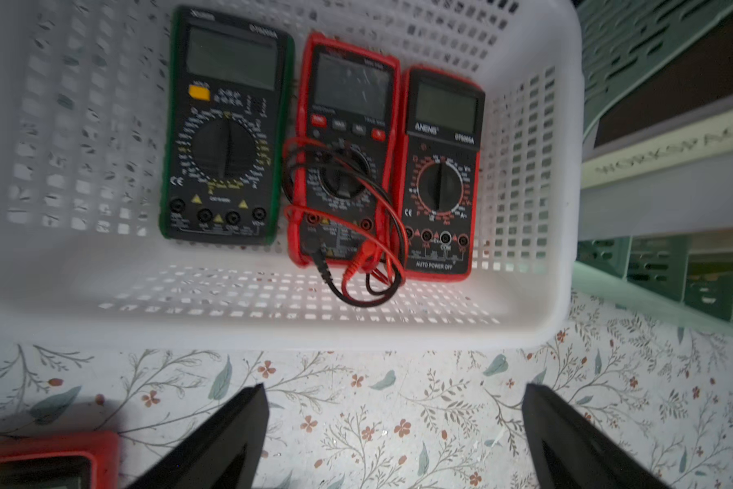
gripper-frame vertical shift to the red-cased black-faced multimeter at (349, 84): 9.6 centimeters up
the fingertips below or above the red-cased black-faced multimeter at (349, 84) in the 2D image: below
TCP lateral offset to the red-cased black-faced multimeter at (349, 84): 3.2 centimeters left
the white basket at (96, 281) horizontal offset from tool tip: 17.7 centimeters left
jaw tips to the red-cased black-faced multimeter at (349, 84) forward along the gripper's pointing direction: 18.4 centimeters
